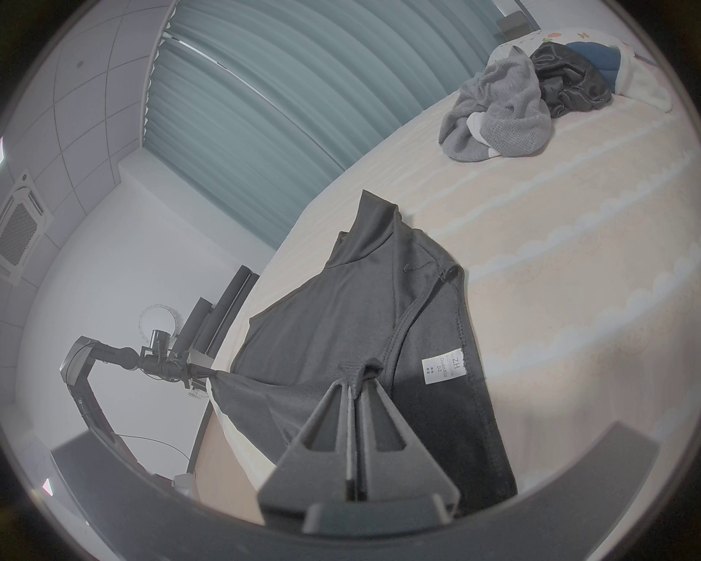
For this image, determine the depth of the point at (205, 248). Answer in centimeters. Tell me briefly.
205 centimeters or so.
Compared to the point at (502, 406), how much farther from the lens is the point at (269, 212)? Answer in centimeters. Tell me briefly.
By about 204 centimeters.
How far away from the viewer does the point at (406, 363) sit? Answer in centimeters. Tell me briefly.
14 centimeters from the camera.
